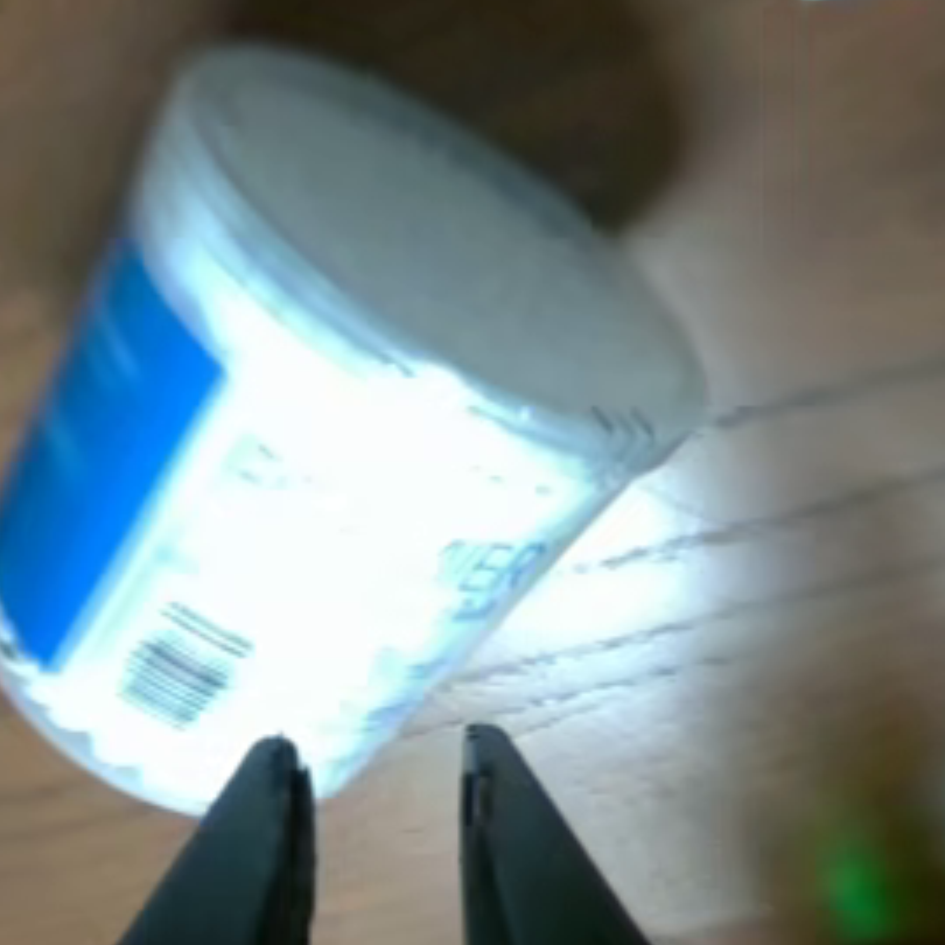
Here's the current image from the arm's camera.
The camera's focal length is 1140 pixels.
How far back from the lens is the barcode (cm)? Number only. 14.4
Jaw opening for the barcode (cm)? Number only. 1.2
